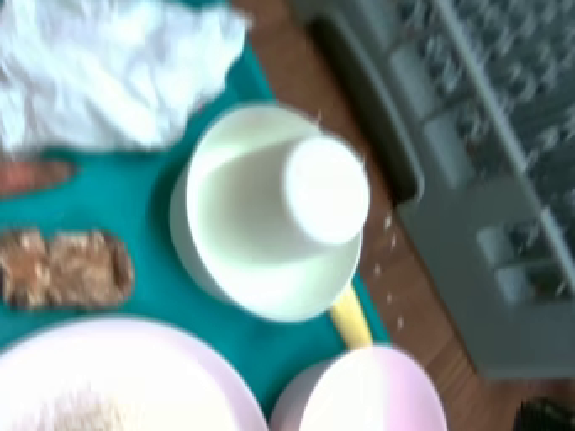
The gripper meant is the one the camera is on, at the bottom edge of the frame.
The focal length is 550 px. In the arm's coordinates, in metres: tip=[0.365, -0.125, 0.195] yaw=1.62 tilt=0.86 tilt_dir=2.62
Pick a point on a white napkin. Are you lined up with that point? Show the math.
White napkin: pixel (89, 71)
Spot straight below the gripper: (37, 376)
Offset right in the image ≈ 0.004 m
Offset up in the image ≈ 0.138 m
Image right, in the arm's axes = (cos(yaw), sin(yaw)) = (cos(1.62), sin(1.62)) = (-0.049, 0.999)
Image up, in the arm's axes = (-sin(yaw), cos(yaw)) = (-0.999, -0.049)
Move = offset right × image right + offset up × image up = 0.004 × (-0.049, 0.999) + 0.138 × (-0.999, -0.049) = (-0.138, -0.003) m
New position = tip + move = (0.365, -0.125) + (-0.138, -0.003) = (0.227, -0.128) m
Length of the move = √((-0.138)² + (-0.003)²) = 0.138 m
Lined up (within 0.02 m)? 0.138 ≥ 0.02, so no
